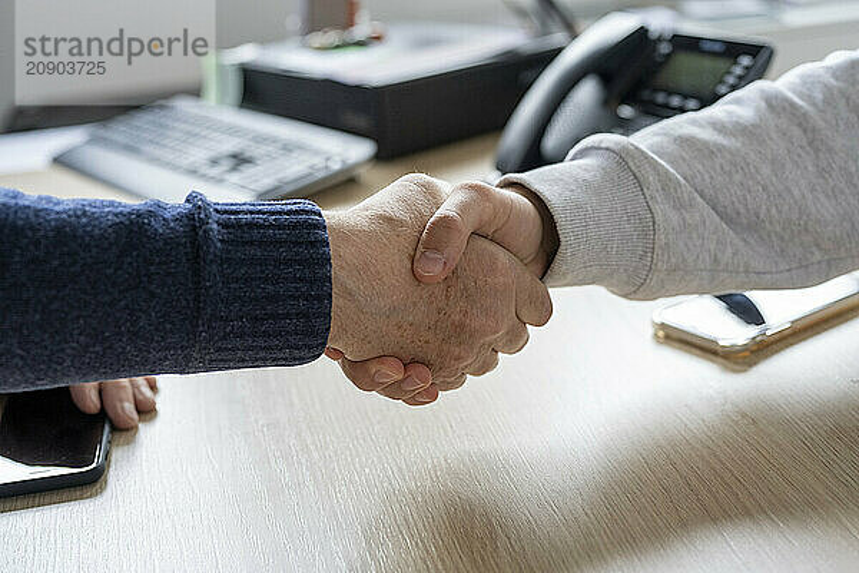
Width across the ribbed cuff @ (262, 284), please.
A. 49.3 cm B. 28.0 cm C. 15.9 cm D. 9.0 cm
D. 9.0 cm
